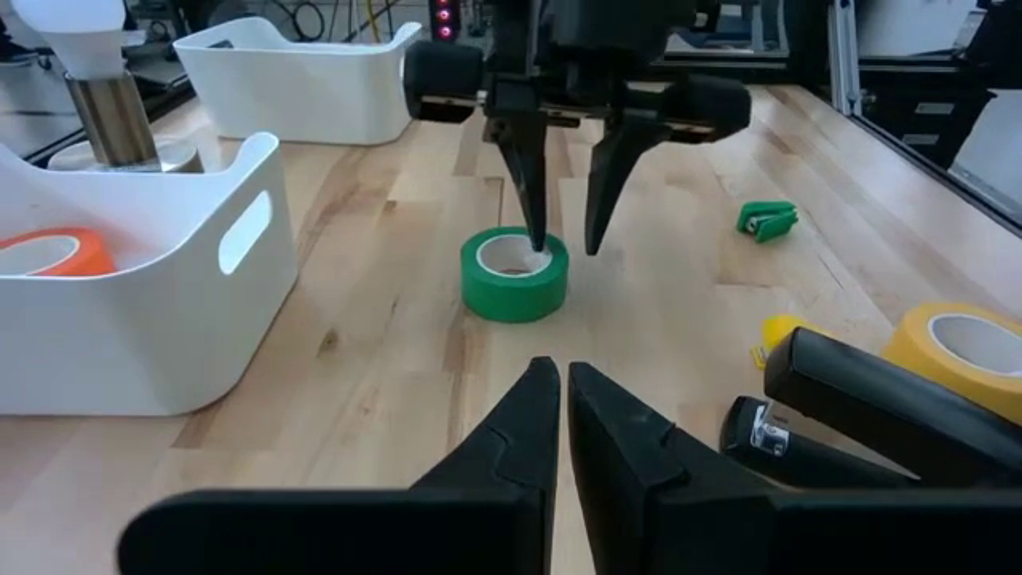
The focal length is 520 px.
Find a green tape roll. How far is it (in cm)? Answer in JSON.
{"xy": [499, 253], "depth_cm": 30.6}
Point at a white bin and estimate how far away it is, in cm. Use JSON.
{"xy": [130, 342], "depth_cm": 19.5}
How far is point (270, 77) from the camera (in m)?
0.437
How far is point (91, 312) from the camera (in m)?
0.182
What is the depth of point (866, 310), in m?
0.296
